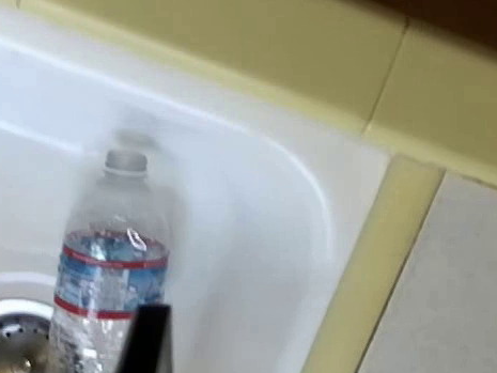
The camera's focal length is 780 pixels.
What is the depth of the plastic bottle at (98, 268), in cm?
50.2
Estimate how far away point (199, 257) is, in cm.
53.8
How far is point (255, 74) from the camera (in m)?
0.344
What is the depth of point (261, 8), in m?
0.338
